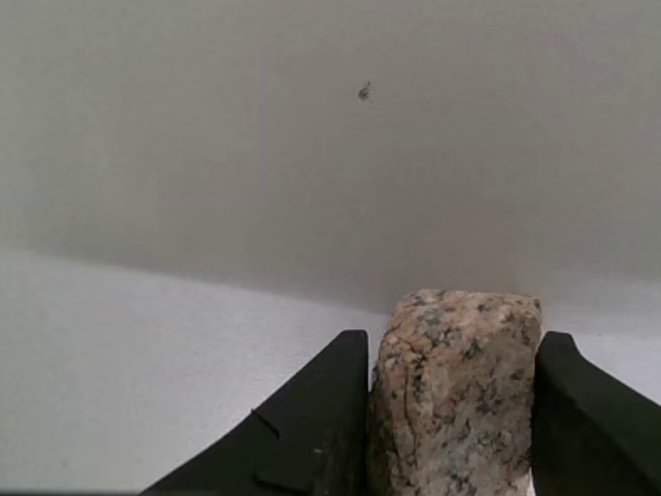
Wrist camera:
**Question:** 20 cm — is the point at (157, 168) closer than that to the camera? True or false?
**Answer:** true

**Question:** 5 cm — is the point at (606, 221) closer than that to the camera? True or false?
**Answer:** false

**Question:** 5 cm — is the point at (110, 63) closer than that to the camera? True or false?
**Answer:** false

**Question:** 20 cm — is the point at (352, 121) closer than that to the camera? True or false?
**Answer:** true

**Question:** 20 cm — is the point at (248, 118) closer than that to the camera? True or false?
**Answer:** true

**Question:** 22 cm — is the point at (10, 47) closer than that to the camera? True or false?
**Answer:** true

